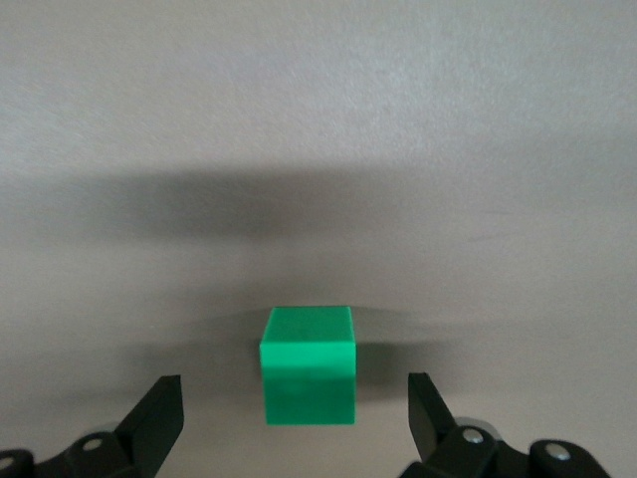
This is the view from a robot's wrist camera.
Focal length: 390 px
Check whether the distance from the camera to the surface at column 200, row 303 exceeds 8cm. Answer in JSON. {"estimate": true}
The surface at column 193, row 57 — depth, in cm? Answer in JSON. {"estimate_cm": 14.5}
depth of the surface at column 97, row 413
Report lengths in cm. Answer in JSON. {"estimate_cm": 18.2}
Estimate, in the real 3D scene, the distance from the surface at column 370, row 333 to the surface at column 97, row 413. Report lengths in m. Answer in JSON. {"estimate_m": 0.136}
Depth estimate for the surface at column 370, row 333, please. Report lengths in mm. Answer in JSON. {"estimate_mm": 170}
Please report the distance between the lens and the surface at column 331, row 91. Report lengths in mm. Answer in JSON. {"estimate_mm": 147}
